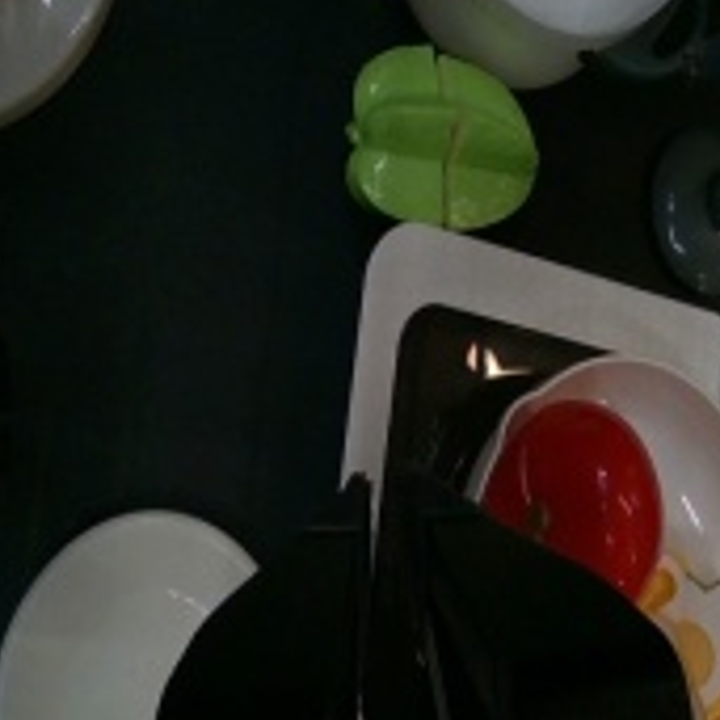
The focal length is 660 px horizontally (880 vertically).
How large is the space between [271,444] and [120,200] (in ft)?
0.279

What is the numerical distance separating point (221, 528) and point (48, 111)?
0.127 metres

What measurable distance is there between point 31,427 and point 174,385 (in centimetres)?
4.9

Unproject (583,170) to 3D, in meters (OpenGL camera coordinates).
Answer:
(0.095, 0.061, -0.283)

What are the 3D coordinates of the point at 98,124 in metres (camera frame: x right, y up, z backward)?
(-0.093, 0.063, -0.239)

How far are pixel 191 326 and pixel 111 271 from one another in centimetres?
3.1

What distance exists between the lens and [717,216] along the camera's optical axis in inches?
11.29

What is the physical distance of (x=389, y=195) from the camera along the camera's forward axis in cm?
24.7

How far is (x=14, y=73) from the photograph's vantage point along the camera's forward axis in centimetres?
22.8

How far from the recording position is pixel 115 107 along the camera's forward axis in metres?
0.241

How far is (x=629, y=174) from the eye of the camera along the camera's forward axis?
287 mm

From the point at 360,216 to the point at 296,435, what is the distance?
68 millimetres

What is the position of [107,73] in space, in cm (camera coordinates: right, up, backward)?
(-9.1, 7.7, -24.1)

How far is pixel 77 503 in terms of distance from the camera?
0.229 meters

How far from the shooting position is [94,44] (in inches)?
9.51

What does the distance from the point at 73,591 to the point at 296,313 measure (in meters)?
0.106

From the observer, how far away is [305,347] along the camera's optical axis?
25.0cm

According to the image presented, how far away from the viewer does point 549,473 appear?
206mm
